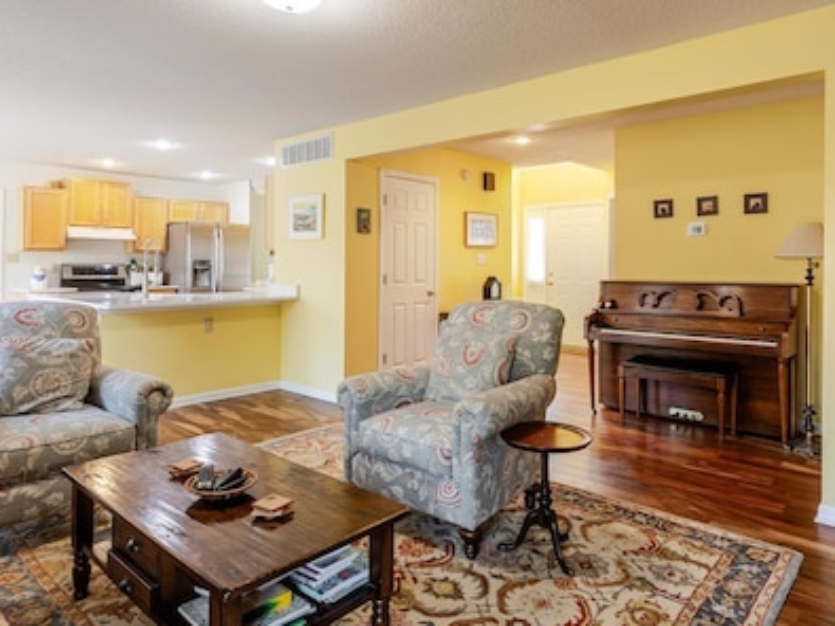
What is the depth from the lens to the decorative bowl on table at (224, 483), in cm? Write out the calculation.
Edges: (184, 482), (256, 482)
Actual size across the view: about 22.3 cm
Apparent size = 256 - 184 = 72 px
Focal length: about 570 px
Distance = focal length * actual size / apparent size = 570 * 22.3 / 72 = 176.5 cm
